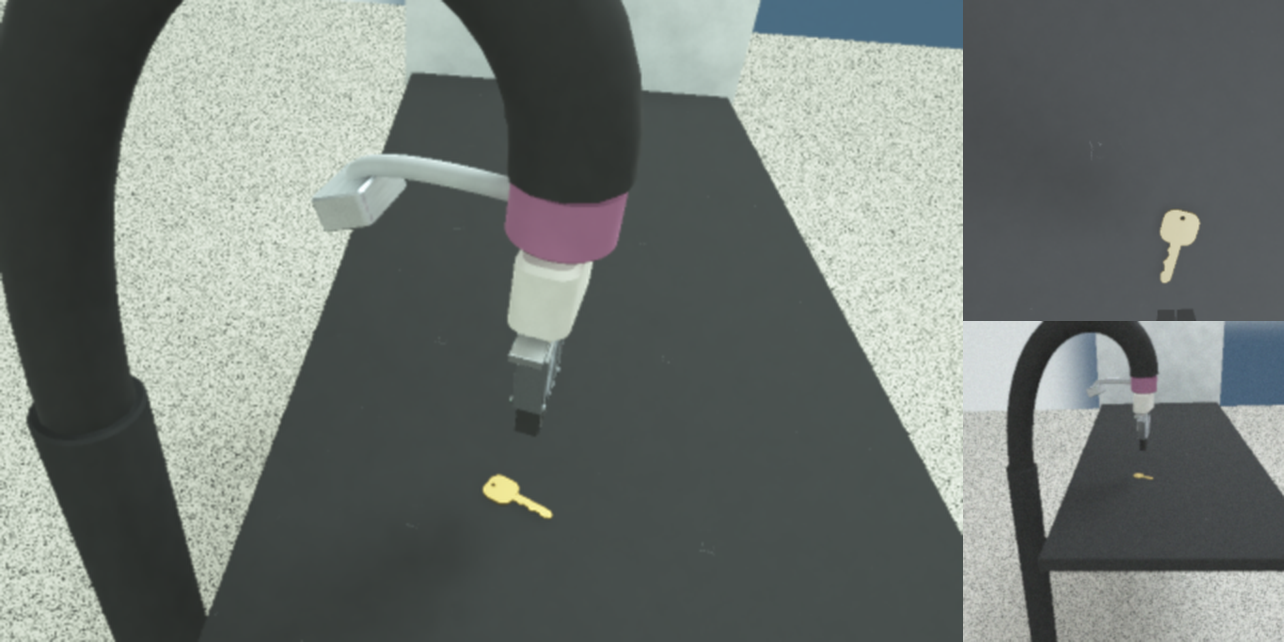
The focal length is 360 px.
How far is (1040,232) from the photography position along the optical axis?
0.837 feet

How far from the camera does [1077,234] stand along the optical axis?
0.827 ft

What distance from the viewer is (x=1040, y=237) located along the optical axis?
256 millimetres

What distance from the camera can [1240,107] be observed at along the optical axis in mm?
216

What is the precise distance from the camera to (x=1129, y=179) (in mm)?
237

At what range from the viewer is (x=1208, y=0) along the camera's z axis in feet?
0.67

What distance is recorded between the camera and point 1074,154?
0.24 m

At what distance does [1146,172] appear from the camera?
0.23m
